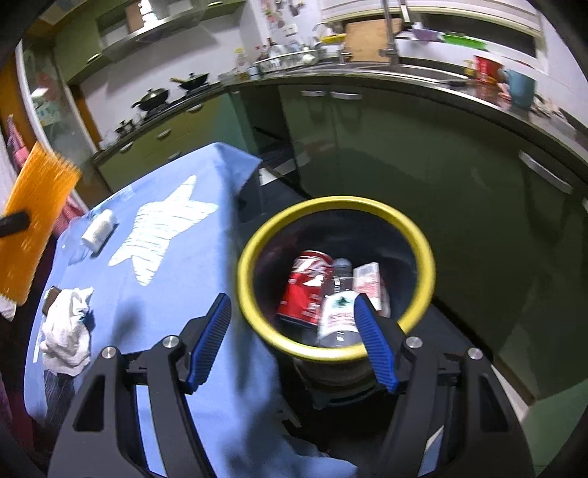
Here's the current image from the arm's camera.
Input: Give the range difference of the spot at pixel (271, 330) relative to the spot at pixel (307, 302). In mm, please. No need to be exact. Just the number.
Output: -100
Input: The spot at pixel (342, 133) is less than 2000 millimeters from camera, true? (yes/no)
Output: Yes.
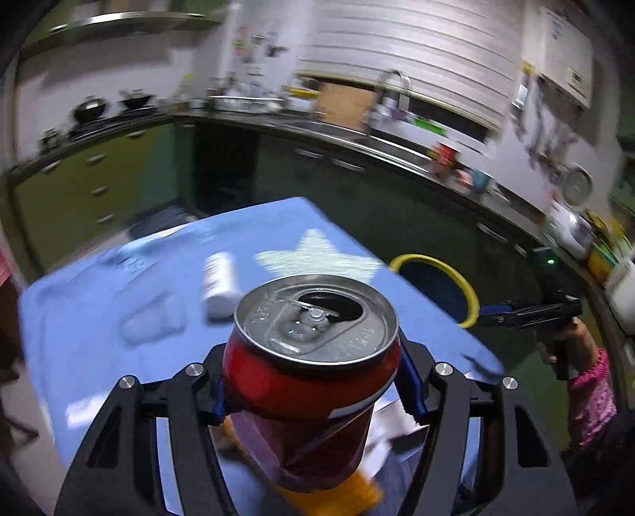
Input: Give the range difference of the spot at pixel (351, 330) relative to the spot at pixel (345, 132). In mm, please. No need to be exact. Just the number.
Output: -1115
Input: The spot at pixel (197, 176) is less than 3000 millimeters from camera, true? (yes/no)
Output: Yes.
